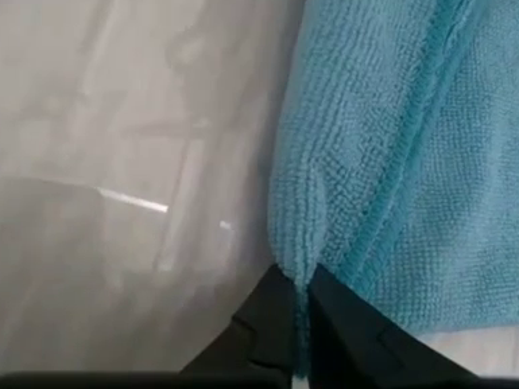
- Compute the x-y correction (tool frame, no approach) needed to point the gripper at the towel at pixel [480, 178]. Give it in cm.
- right by 6.1 cm, up by 1.4 cm
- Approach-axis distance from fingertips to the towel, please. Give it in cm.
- approx. 4.0 cm
